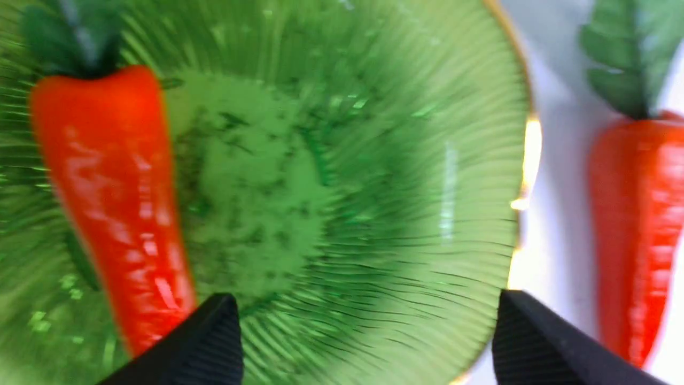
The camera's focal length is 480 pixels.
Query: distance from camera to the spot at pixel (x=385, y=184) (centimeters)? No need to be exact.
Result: About 20 cm
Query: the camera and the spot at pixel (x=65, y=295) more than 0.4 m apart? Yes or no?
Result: No
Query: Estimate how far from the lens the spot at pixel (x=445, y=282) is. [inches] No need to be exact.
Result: About 8 in
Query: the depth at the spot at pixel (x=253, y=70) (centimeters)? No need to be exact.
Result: About 18 cm
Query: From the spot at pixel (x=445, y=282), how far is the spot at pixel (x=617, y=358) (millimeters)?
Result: About 117 mm
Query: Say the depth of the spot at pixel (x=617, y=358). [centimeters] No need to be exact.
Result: About 8 cm
